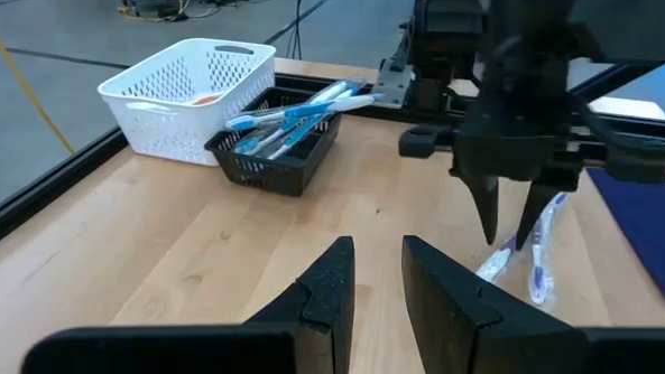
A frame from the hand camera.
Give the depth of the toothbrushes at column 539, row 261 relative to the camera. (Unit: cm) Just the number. 31.1
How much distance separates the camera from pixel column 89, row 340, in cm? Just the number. 3.7
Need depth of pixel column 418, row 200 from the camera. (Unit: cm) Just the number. 38.3
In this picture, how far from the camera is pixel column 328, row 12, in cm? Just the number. 383.2
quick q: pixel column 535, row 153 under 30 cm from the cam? yes
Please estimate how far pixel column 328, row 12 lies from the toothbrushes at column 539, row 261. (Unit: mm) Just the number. 4015
